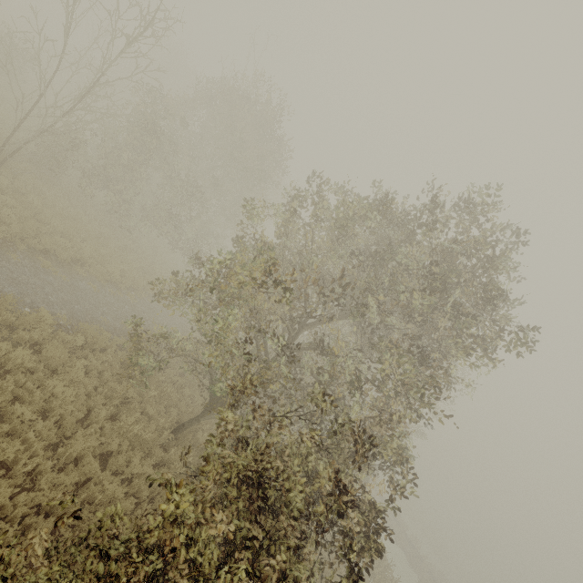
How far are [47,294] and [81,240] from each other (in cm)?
543

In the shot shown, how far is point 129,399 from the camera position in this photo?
9938 millimetres

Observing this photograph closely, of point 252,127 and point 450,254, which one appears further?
point 252,127

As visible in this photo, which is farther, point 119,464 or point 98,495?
point 119,464

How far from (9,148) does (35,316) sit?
8139mm

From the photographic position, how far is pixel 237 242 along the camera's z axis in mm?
11164

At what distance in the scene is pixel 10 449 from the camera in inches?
232

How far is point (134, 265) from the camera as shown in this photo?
17578mm

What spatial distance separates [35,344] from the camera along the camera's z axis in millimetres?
8555

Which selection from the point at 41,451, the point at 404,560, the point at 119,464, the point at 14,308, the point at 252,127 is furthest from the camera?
the point at 404,560

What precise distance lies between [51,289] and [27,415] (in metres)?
5.73

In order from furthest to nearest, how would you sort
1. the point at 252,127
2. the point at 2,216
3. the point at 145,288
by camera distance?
the point at 252,127
the point at 145,288
the point at 2,216

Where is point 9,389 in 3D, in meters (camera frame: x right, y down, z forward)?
(-6.52, 2.26, 6.74)

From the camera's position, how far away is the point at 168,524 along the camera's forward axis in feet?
12.2

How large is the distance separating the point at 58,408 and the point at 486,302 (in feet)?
35.8

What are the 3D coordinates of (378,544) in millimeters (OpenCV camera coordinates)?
(1787, 5193, 5988)

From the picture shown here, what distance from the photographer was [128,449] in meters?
8.73

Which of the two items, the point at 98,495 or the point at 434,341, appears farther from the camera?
the point at 434,341
